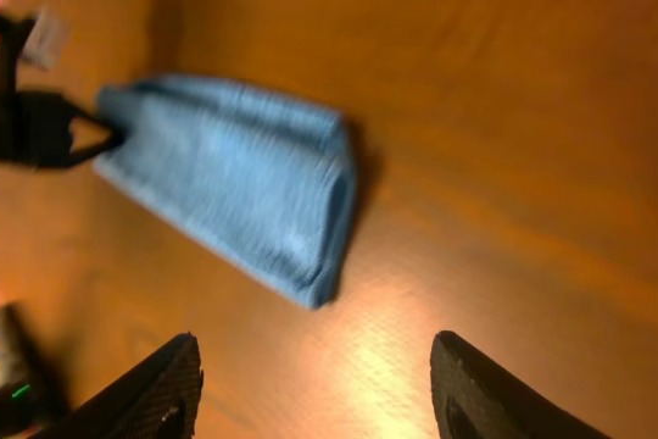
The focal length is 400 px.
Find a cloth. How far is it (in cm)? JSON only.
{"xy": [232, 162], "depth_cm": 28.7}
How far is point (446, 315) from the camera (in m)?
0.19
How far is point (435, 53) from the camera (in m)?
0.20
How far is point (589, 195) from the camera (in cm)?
15.9
